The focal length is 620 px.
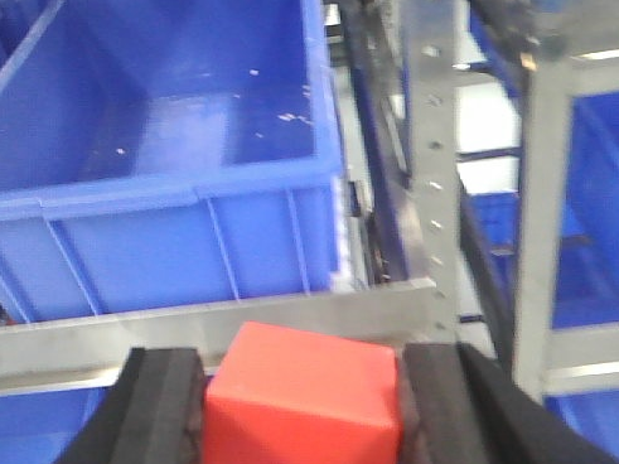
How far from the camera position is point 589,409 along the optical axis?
40.31 inches

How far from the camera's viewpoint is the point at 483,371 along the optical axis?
0.098 m

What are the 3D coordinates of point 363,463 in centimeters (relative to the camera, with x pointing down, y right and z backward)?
(3.7, 0.9, -10.1)

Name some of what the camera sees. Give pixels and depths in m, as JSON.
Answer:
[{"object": "upper-tier crate", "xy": [149, 126], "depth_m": 0.892}, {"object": "red block", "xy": [301, 436], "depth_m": 0.099}]

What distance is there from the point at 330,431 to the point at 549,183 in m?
0.553

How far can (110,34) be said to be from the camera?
840 millimetres

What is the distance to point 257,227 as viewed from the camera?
0.534 m

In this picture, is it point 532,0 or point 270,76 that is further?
point 270,76

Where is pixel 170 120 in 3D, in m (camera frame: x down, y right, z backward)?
(-0.162, -0.200, -0.899)

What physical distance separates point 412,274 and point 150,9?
0.491 m

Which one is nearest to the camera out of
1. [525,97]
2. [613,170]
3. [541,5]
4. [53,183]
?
[541,5]

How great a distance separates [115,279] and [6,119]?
20.8cm

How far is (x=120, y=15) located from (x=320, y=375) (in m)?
0.819

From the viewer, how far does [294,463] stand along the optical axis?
101 mm

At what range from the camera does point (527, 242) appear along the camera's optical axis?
63.9 cm

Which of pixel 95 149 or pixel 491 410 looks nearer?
pixel 491 410

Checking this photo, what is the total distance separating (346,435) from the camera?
0.099 meters

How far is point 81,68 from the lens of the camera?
0.841 metres
